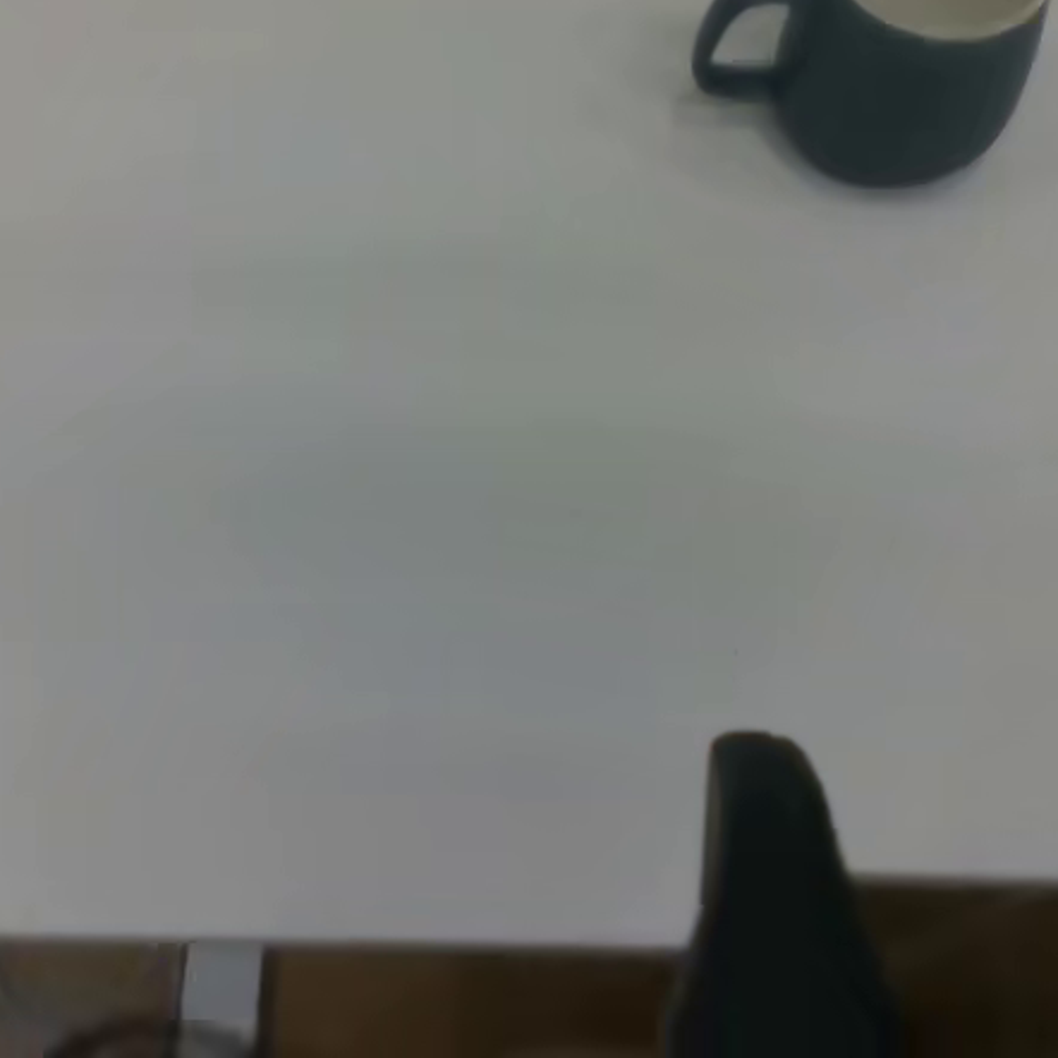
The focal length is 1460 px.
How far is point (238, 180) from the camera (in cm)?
56.7
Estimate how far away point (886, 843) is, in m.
0.47
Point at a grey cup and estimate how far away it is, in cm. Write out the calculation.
Position in the image: (915, 41)
Endpoints: (695, 49), (1037, 49)
Size in pixels = 1037 - 695 = 342 px
Actual size ≈ 12.2 cm
Distance from the camera = focal length × actual size / size in pixels = 1460 × 12.2 / 342 = 52.1 cm
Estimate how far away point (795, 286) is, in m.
0.55
